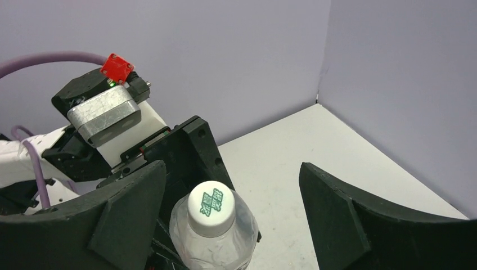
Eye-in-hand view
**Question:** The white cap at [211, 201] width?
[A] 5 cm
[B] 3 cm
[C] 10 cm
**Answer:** [B]

